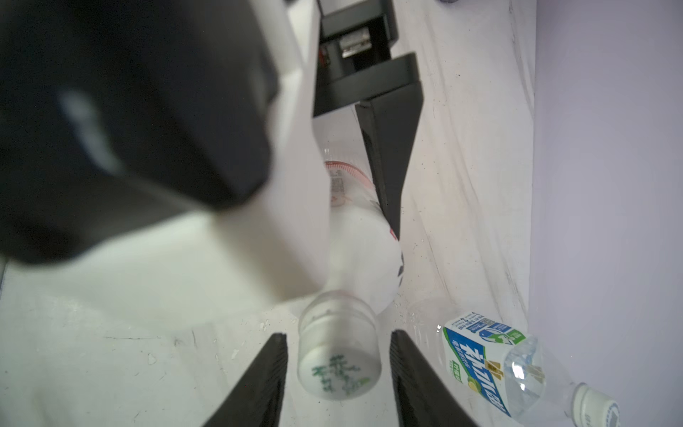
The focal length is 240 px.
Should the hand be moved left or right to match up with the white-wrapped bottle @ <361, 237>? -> Right
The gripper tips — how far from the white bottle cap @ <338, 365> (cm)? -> About 1.4 cm
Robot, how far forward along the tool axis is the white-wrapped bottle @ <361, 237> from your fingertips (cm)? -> About 3.3 cm
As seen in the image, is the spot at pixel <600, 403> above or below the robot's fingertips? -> Below
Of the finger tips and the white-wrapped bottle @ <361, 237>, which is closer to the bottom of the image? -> The finger tips
